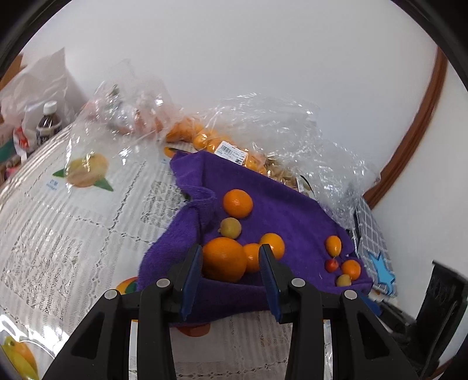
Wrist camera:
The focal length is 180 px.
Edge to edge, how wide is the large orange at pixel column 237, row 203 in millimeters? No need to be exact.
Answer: 40 mm
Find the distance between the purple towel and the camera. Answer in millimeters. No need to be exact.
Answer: 292 mm
